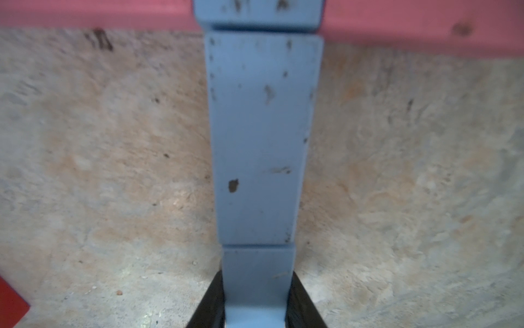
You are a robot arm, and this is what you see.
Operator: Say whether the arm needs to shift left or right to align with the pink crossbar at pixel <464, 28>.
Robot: Right
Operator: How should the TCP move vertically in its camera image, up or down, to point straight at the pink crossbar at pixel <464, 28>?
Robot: Up
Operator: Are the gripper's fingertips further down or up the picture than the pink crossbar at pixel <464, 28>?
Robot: Down
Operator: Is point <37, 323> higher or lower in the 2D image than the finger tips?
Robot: Lower
